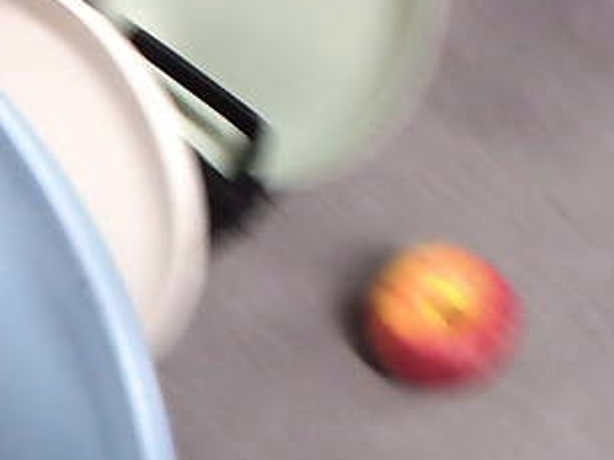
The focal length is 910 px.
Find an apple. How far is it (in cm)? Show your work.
Location: (444, 314)
Endpoints: (366, 314), (520, 314)
Span in the image = 520 - 366 = 154 px
True span ≈ 8.0 cm
Depth = focal length × true span / span in the image = 910 × 8.0 / 154 = 47.3 cm
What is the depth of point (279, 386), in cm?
49.9
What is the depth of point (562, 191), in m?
0.55
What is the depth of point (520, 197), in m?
0.55
